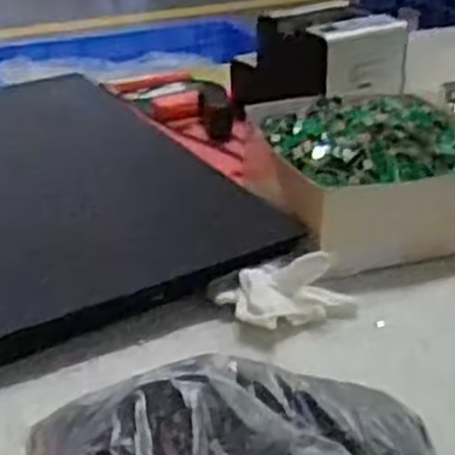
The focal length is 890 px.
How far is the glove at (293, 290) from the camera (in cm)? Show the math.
Edge pixels: (212, 298), (356, 309)
True size ≈ 12.3 cm
Size in pixels = √((356 - 212)² + (309 - 298)²) = 144 px
Distance = focal length · true size / size in pixels = 890 · 12.3 / 144 = 76.0 cm
